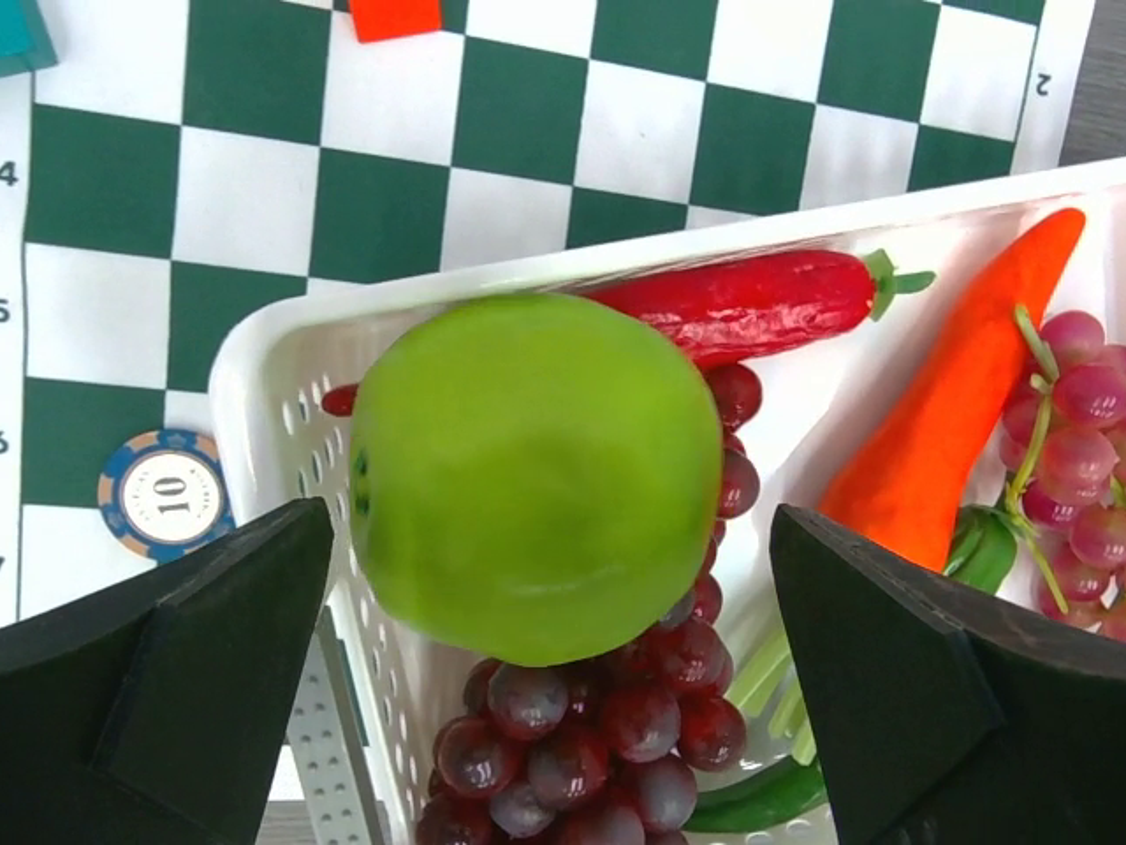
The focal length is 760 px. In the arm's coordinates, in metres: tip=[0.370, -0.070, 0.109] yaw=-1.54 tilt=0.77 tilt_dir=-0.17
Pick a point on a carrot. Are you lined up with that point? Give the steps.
Carrot: pixel (894, 492)
Where the gripper would land, going straight down: (544, 517)
Error right in the image ≈ 0.117 m
Error up in the image ≈ -0.012 m, after correcting for the viewing angle (in raw pixels, the point is above the landing spot)
Image right, in the arm's axes = (cos(yaw), sin(yaw)) = (cos(-1.54), sin(-1.54)) = (0.031, -1.000)
Image up, in the arm's axes = (-sin(yaw), cos(yaw)) = (1.000, 0.031)
Move = error right * image right + error up * image up = 0.117 * (0.031, -1.000) + (-0.012) * (1.000, 0.031) = (-0.008, -0.117) m
New position = tip + move = (0.370, -0.070) + (-0.008, -0.117) = (0.362, -0.187) m
Length of the move = sqrt((-0.008)^2 + (-0.117)^2) = 0.117 m
Lined up (within 0.02 m)? 0.117 >= 0.02, so no
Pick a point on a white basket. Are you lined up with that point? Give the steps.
White basket: pixel (305, 344)
Where the gripper would land, going straight down: (544, 517)
Error right in the image ≈ -0.046 m
Error up in the image ≈ 0.034 m
Image right, in the arm's axes = (cos(yaw), sin(yaw)) = (cos(-1.54), sin(-1.54)) = (0.031, -1.000)
Image up, in the arm's axes = (-sin(yaw), cos(yaw)) = (1.000, 0.031)
Move = error right * image right + error up * image up = -0.046 * (0.031, -1.000) + 0.034 * (1.000, 0.031) = (0.033, 0.047) m
New position = tip + move = (0.370, -0.070) + (0.033, 0.047) = (0.403, -0.023) m
Length of the move = sqrt(0.033^2 + 0.047^2) = 0.057 m
Lined up (within 0.02 m)? 0.057 >= 0.02, so no
